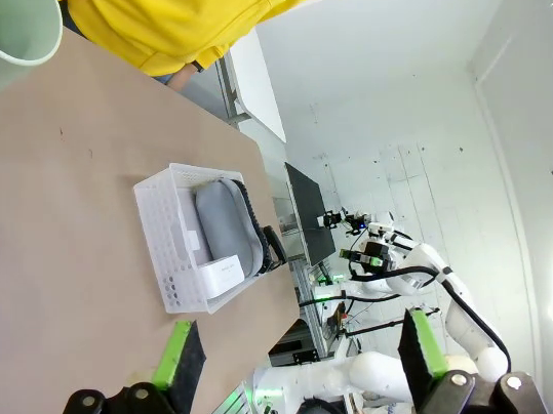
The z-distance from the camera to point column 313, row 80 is 314 cm.
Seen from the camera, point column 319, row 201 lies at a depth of 287 cm.
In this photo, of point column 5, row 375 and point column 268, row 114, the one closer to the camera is point column 5, row 375.
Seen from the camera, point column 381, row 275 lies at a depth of 104 cm.
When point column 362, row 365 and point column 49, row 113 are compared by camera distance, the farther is point column 362, row 365.
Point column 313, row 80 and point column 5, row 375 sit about 322 cm from each other.
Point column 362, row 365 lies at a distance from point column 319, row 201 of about 202 cm.
